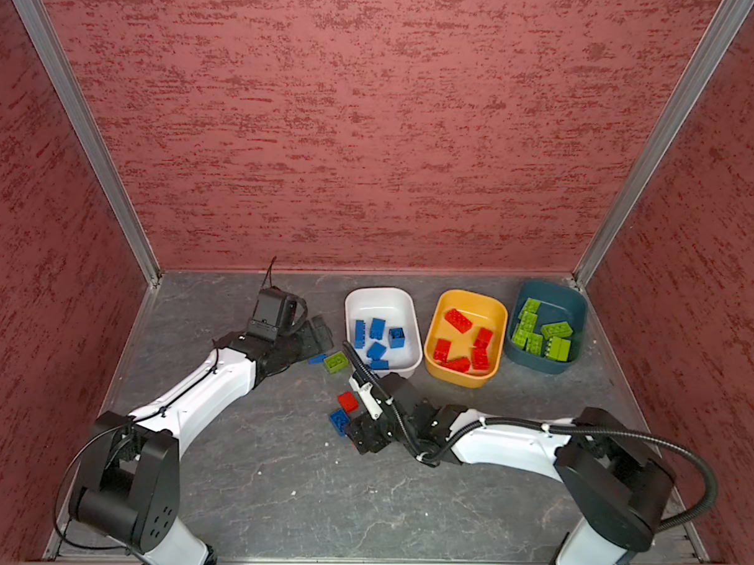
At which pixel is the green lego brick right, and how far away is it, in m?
(530, 315), 1.113 m
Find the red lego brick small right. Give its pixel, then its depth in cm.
(455, 317), 112.1 cm
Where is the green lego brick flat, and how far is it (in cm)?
(558, 329), 109.8 cm
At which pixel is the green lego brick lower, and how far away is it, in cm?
(527, 325), 108.1 cm
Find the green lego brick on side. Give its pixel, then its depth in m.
(558, 349), 1.044 m
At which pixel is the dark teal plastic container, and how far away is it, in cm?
(547, 321), 110.2 cm
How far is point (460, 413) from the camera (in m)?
0.662
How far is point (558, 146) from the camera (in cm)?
98.1
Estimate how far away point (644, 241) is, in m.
1.031
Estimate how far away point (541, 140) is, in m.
0.969
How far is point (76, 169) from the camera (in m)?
0.934
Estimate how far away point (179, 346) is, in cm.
108.6
